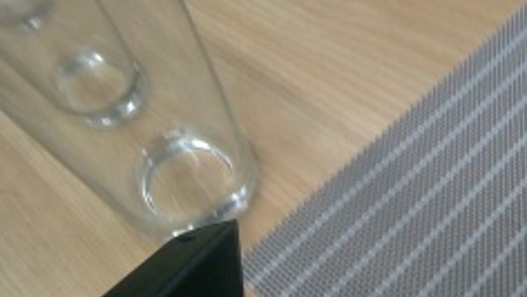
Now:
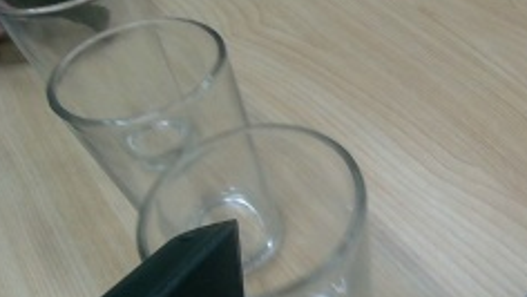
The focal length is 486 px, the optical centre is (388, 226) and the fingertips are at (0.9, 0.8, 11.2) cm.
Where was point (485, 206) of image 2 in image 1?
[366, 34]
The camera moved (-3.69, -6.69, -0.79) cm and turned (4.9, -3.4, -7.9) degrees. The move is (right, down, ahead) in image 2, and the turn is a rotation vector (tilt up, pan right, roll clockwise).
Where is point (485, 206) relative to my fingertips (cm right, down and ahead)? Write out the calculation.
In image 1: (366, 34)
Lens distortion: small
Corrected for the turn = (366, 34) rotated by (-4.9, 3.4, 7.9) degrees = (418, 81)
Parallax in y = 81 - 206 = -125 px
Pixels from centre = 81 - 226 = -145 px
Depth = (focal length × move down - pixels from centre × move ahead) / parallax = (486 × (-6.69) - (-145) × (-0.79)) / (-125) = (-3251.34 - 114.55) / (-125) = -3365.89 / (-125) = 26.9 cm
Right of the camera = (x - centre x) × depth / focal length = (485 - 388) × 26.9 / 486 = 5.4 cm
Down from the camera = (y - centre y) × depth / focal length = (206 - 226) × 26.9 / 486 = -1.1 cm
From the fingertips = (right, down, depth) - fingertips = (5.4, -1.1, 26.9) - (0.9, 0.8, 11.2) = (4.5, -1.9, 15.7) cm
Would closing now pinch that exact spot? no
